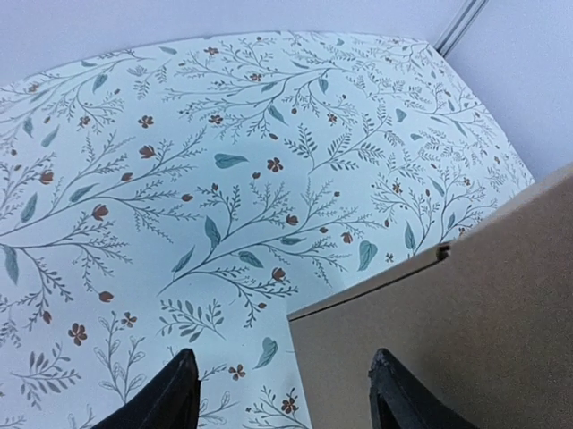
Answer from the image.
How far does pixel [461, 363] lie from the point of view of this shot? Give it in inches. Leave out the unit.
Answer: 2.8
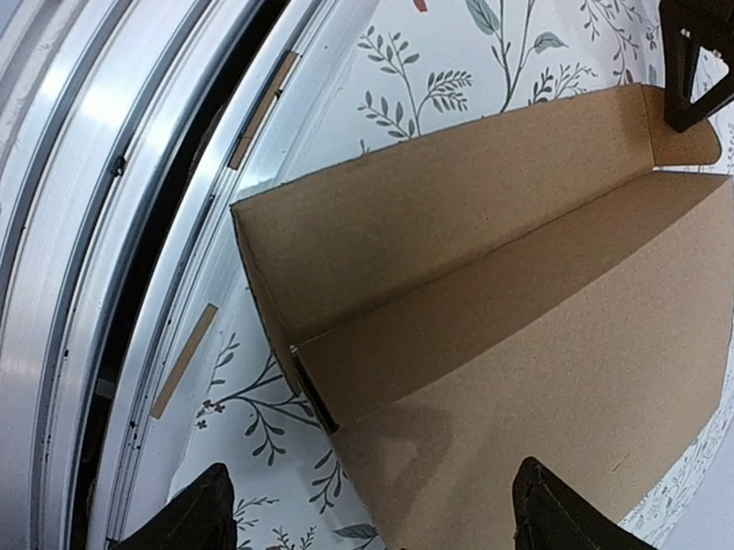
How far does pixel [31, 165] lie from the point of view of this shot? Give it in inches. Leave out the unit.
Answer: 4.2
